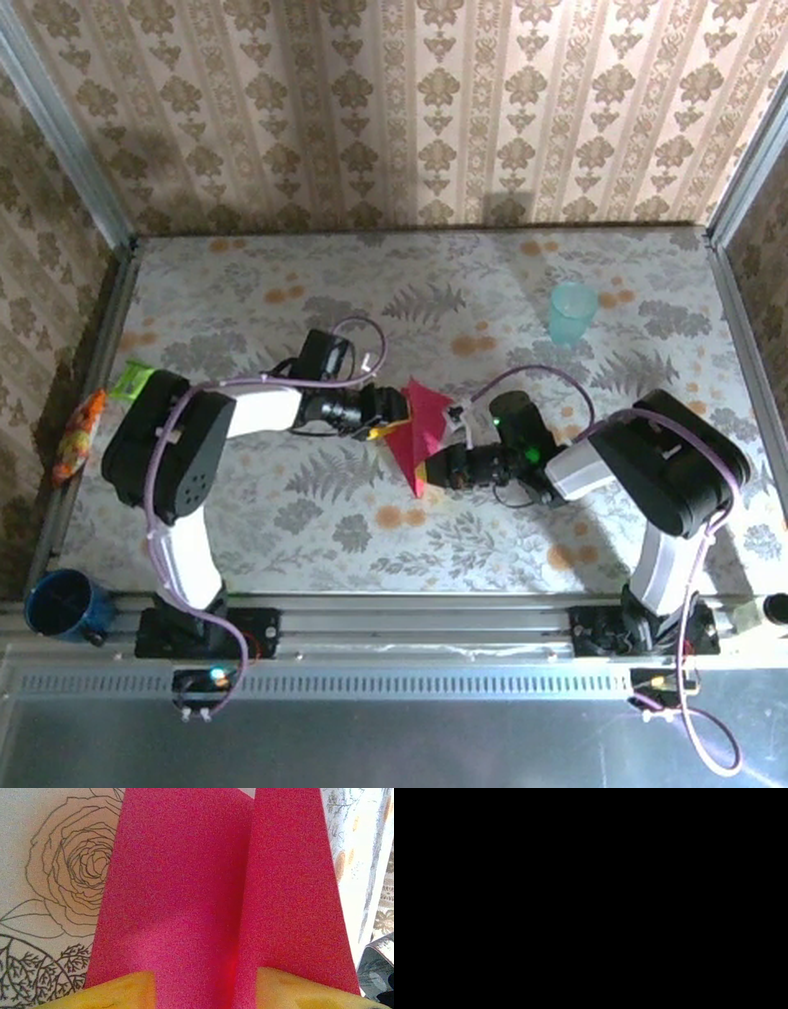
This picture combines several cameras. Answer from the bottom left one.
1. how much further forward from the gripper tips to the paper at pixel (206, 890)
It's 29 millimeters.
